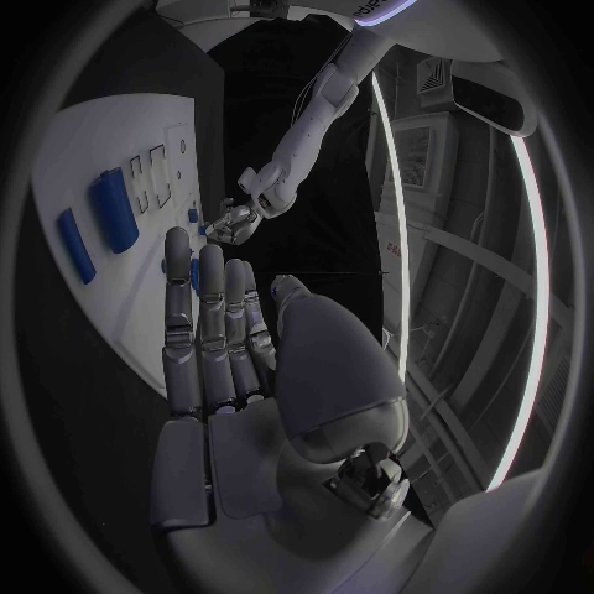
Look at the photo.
(1) Verify: pixel x=146, y=326 has smaller depth from the camera than pixel x=170, y=222. True or false?
Solution: true
(2) depth of pixel x=408, y=150
Solution: roughly 77.1 inches
(3) Which sits in front relative to the camera, pixel x=353, y=301 or pixel x=353, y=140?
Solution: pixel x=353, y=301
(4) Find which of pixel x=389, y=301 and pixel x=163, y=137 lies farther from the camera.
Solution: pixel x=389, y=301
(5) Distance of pixel x=146, y=326 relative to pixel x=353, y=301?
Solution: roughly 33.5 inches
